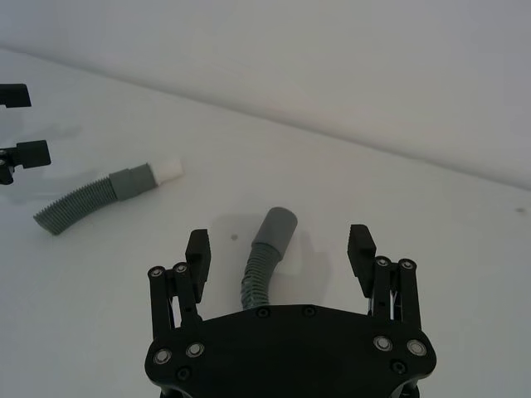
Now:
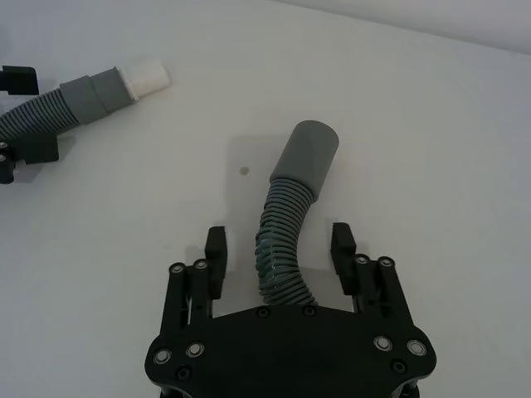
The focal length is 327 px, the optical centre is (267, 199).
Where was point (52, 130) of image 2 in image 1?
[102, 204]
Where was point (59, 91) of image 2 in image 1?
[108, 178]
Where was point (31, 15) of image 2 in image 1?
[84, 120]
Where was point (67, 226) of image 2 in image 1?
[109, 271]
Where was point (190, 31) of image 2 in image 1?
[198, 139]
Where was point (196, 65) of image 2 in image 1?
[202, 163]
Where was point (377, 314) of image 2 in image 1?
on the gripper
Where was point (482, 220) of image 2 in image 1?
hidden
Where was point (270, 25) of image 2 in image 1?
[254, 138]
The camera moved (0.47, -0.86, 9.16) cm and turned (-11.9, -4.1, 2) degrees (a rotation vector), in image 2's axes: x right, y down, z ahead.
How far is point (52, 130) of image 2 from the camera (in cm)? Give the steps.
Match in image 1: (102, 204)
Lens distortion: small
Corrected for the turn = (102, 204) rotated by (11.9, 4.1, -2) degrees = (127, 142)
Disparity in x = 127 − 52 = 75 px
Pixels from centre = 127 − 267 = -140 px
Depth = (focal length × move right − pixels from centre × move ahead) / disparity = (327 × 0.47 − (-140) × 9.16) / 75 = (153.69 − (-1282.4)) / 75 = 1436.09 / 75 = 19.1 cm
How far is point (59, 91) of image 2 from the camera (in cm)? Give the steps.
Match in image 1: (108, 178)
Lens distortion: small
Corrected for the turn = (108, 178) rotated by (11.9, 4.1, -2) degrees = (130, 115)
Disparity in x = 130 − 59 = 71 px
Pixels from centre = 130 − 267 = -137 px
Depth = (focal length × move right − pixels from centre × move ahead) / disparity = (327 × 0.47 − (-137) × 9.16) / 71 = (153.69 − (-1254.92)) / 71 = 1408.61 / 71 = 19.8 cm
